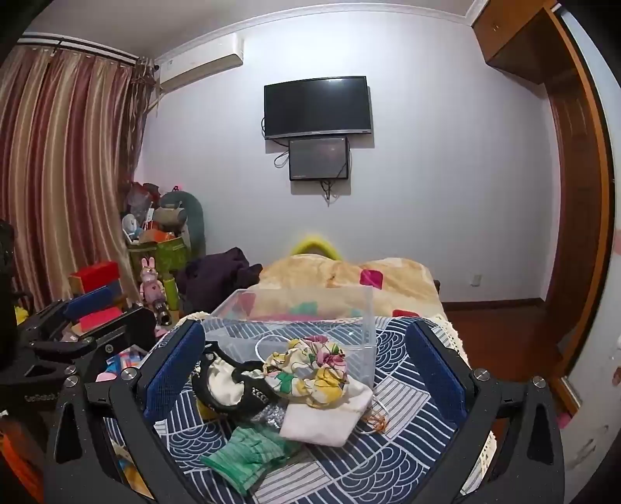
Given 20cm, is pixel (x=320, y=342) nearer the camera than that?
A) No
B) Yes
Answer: A
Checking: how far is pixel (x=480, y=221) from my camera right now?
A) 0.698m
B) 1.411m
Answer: B
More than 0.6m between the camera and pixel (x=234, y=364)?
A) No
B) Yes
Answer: A
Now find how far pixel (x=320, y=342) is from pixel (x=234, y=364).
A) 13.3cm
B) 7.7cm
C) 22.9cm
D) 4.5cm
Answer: A
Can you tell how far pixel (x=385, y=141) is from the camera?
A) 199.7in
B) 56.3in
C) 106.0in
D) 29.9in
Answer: B
